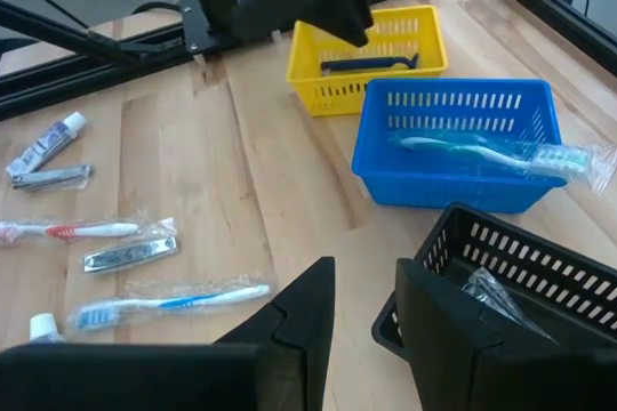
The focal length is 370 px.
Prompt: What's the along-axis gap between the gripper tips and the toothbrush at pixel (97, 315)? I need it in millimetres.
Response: 152

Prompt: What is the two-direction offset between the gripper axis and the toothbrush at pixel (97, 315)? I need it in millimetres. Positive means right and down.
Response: -203, 130

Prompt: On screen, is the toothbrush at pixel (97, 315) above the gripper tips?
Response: no

